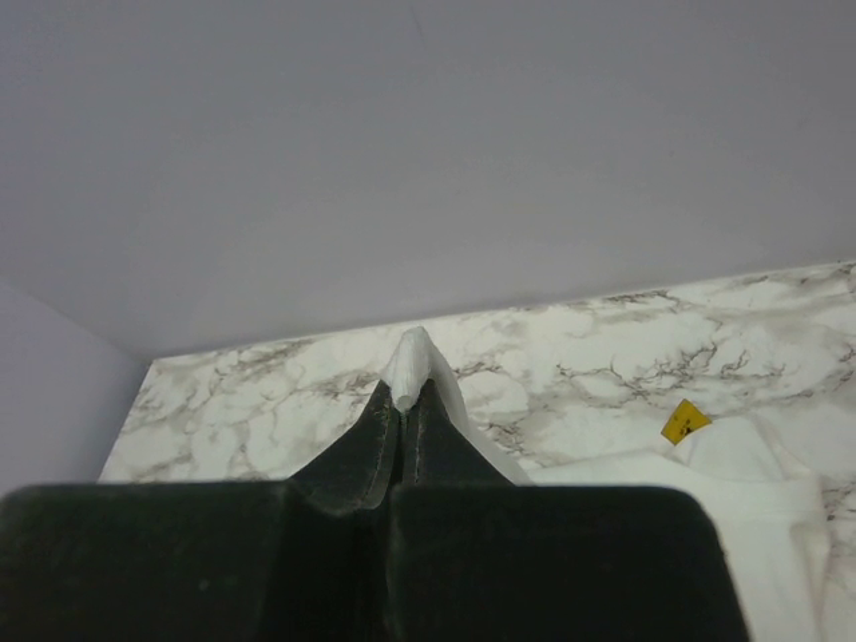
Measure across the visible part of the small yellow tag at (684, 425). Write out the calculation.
Actual span ~ 3.7 cm
Edges: (671, 441), (697, 410)
Span in the image = sqrt((697 - 671)**2 + (441 - 410)**2) = 40 px
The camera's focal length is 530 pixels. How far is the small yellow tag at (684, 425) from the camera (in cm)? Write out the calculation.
Depth = focal length * actual span / span in the image = 530 * 3.7 / 40 = 49.0 cm
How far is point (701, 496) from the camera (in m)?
0.42
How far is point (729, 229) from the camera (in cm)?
47.6
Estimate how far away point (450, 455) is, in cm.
9.0
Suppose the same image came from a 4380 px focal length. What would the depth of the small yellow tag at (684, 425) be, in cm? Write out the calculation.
Depth = focal length * actual span / span in the image = 4380 * 3.7 / 40 = 405.1 cm
